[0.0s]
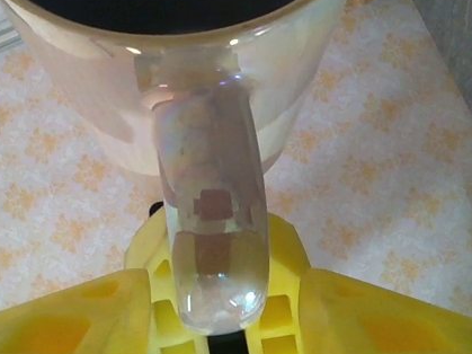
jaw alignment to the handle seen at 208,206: 0.1 inches to the left, 1.0 inches up
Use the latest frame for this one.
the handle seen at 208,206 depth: 3.1 inches
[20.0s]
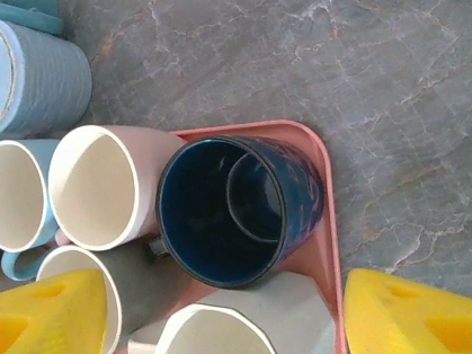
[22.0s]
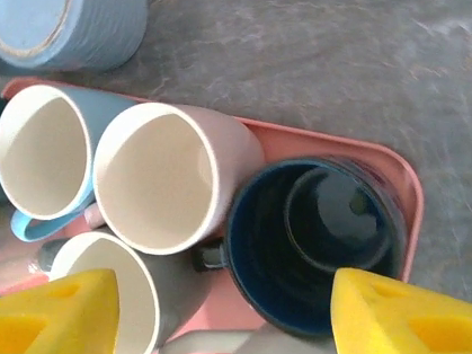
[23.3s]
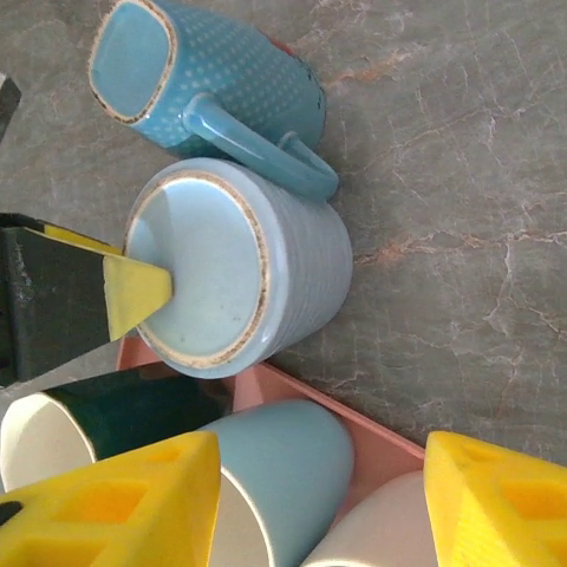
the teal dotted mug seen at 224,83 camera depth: 7.9 inches
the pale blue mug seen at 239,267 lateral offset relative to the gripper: 1.4 inches to the left
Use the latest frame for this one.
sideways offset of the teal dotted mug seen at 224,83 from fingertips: 1.7 inches to the left
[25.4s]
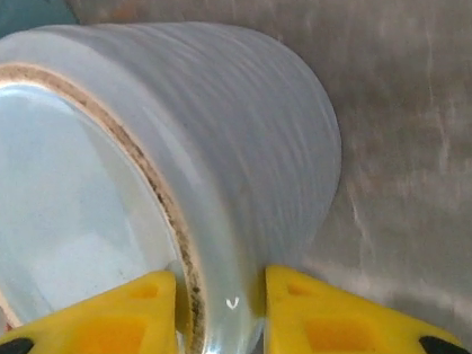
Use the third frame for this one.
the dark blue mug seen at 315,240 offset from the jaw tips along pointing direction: 6.4 inches
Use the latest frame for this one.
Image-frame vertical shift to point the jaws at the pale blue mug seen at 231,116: up
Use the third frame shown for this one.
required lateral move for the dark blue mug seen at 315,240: right
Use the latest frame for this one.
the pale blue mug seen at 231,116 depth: 3.8 inches
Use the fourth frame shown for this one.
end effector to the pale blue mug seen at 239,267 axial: 4.4 inches
